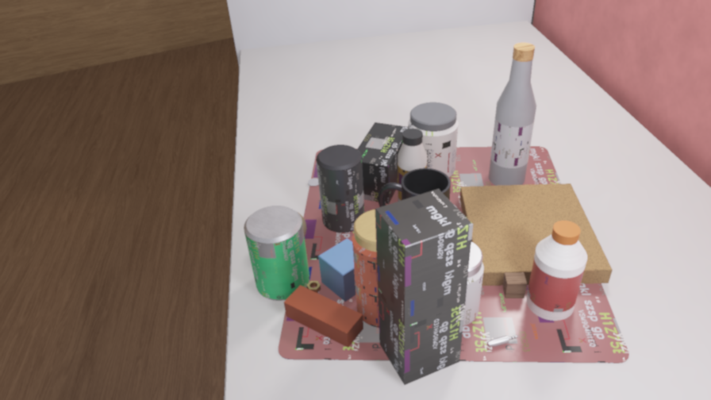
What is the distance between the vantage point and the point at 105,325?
5.121ft

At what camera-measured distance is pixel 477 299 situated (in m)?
0.697

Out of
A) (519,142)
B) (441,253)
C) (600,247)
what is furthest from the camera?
(519,142)

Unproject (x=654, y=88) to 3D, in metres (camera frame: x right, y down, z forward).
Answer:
(0.559, -0.209, 1.074)

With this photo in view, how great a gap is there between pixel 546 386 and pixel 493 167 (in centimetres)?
39.3

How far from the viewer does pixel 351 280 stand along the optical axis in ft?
2.451

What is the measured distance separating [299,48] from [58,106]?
5.534 feet

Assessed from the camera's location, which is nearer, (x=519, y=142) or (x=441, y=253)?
(x=441, y=253)

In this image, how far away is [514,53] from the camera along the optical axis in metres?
0.827

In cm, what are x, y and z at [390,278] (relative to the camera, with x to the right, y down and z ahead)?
(3.6, 8.0, 58.9)

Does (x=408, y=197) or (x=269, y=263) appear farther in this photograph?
(x=408, y=197)

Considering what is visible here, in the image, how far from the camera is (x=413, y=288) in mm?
564

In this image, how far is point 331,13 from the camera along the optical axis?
144.8 cm

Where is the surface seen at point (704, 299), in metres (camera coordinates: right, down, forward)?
(0.447, 0.128, 0.735)

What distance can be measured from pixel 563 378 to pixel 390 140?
45.1cm

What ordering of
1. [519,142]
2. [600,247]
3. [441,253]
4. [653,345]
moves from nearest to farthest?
[441,253]
[653,345]
[600,247]
[519,142]

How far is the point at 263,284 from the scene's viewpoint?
2.465ft

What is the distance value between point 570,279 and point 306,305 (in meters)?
0.320

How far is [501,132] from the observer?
2.919 feet

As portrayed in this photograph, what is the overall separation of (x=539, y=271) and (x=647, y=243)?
0.790 feet

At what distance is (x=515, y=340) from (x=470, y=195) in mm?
262

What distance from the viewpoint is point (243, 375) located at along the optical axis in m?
0.676

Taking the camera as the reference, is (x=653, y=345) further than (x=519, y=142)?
No
